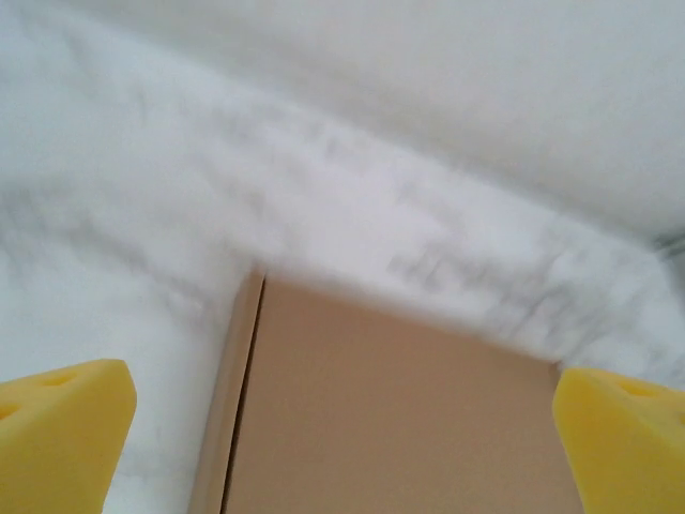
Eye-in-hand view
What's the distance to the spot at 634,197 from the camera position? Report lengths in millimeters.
roughly 637 millimeters

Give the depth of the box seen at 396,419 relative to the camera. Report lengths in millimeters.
roughly 274 millimeters

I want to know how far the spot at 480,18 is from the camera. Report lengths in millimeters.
roughly 393 millimeters

